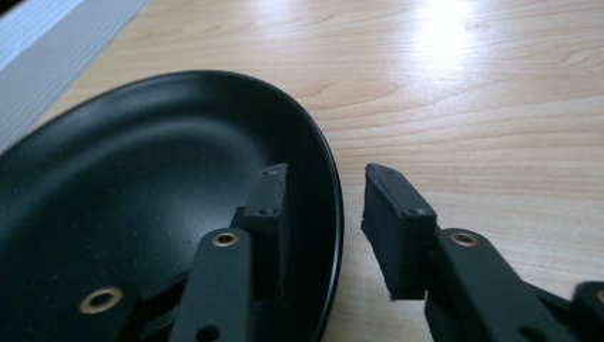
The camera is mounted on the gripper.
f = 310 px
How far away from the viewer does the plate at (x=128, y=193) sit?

18.7 centimeters

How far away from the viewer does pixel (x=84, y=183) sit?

19.0 centimeters

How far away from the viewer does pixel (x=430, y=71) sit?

21.1 centimeters

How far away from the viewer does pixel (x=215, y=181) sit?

18.1 centimeters

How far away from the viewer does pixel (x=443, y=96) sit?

19.6 centimeters

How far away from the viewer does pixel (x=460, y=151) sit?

17.0 centimeters

